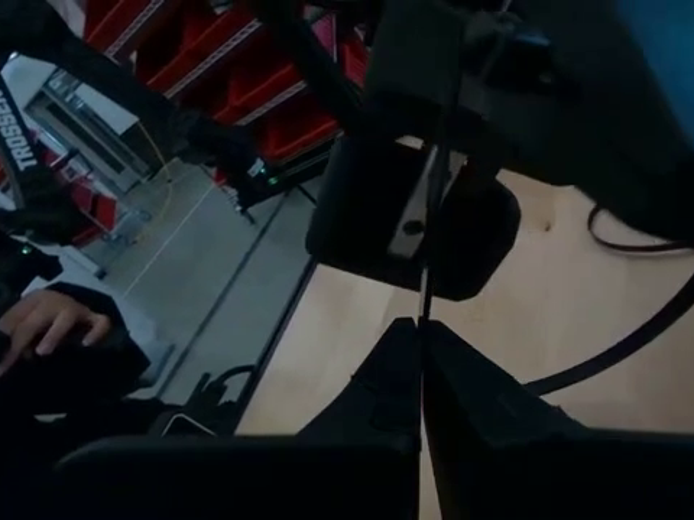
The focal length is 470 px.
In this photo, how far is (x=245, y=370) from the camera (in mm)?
427

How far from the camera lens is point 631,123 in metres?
0.053

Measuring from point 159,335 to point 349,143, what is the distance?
8.753 ft

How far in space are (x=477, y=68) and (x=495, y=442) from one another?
0.068 metres

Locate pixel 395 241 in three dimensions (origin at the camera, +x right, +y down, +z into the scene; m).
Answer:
(0.016, -0.006, 0.151)

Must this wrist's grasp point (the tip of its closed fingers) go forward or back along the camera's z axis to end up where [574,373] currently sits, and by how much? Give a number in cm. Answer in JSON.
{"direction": "forward", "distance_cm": 12.6}

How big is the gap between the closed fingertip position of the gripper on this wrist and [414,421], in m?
0.046

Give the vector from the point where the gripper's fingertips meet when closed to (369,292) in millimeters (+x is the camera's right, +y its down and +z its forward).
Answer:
(5, 9, 295)

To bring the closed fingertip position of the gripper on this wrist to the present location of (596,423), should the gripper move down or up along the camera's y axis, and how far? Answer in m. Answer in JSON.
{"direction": "down", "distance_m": 0.057}

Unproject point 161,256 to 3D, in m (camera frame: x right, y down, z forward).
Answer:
(-1.383, -0.026, 3.565)

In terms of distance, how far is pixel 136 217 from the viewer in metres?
3.934

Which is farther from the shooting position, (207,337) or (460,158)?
(207,337)

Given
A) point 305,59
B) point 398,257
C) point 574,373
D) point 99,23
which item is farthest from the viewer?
point 99,23

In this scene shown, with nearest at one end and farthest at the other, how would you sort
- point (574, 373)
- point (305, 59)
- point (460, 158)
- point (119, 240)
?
point (460, 158) < point (574, 373) < point (305, 59) < point (119, 240)

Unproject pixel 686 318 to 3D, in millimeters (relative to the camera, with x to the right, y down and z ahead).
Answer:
(164, 28, 219)

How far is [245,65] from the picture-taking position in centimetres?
233.3

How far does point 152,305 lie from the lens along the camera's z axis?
297.3 cm

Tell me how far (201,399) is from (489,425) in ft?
1.166

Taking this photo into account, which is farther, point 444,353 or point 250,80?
point 250,80

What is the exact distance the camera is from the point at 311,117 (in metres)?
2.425

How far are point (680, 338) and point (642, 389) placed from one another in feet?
0.102

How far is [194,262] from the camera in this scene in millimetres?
3059

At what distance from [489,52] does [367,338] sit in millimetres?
292

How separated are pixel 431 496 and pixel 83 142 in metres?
4.462

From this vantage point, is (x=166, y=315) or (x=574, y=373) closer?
(x=574, y=373)

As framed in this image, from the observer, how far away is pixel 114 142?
13.275 ft

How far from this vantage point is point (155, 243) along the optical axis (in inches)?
142.06
